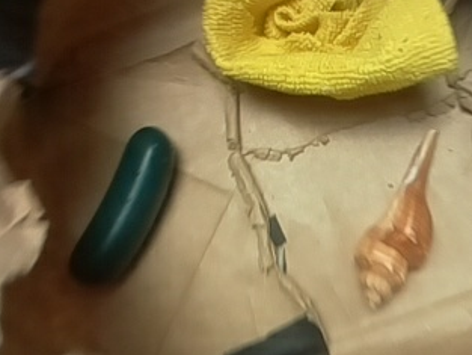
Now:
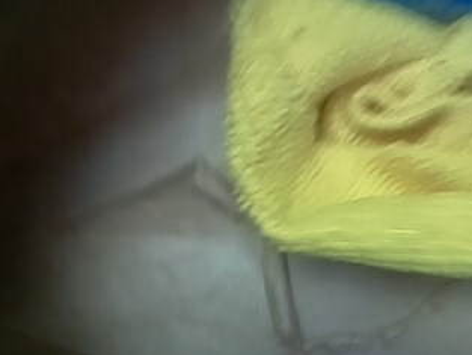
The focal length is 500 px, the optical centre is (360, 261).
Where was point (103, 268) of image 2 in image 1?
[139, 96]
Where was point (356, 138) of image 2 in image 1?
[278, 33]
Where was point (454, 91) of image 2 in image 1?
[324, 10]
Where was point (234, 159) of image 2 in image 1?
[204, 26]
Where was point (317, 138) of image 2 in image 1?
[259, 32]
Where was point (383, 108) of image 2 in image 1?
[290, 18]
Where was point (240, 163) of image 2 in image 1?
[207, 28]
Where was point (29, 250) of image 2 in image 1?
[101, 82]
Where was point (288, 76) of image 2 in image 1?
out of view
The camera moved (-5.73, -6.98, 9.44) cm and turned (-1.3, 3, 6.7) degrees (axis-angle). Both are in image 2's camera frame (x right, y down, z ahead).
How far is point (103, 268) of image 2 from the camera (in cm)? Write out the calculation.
Match in image 1: (139, 96)
Lens distortion: too large to triangulate
Depth ≈ 12.5 cm
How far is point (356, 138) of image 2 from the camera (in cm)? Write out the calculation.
Match in image 1: (278, 33)
Lens distortion: small
Without the rotation = (278, 33) rotated by (1.3, -3, -6.7) degrees = (222, 29)
Parallax in x = 222 − 356 = -134 px
Pixels from centre = 222 − 360 = -138 px
Depth = (focal length × move right − pixels from centre × move ahead) ÷ parallax = (500 × (-5.73) − (-138) × 9.44) ÷ (-134) = (-2865 − (-1302.72)) ÷ (-134) = -1562.28 ÷ (-134) = 11.7 cm
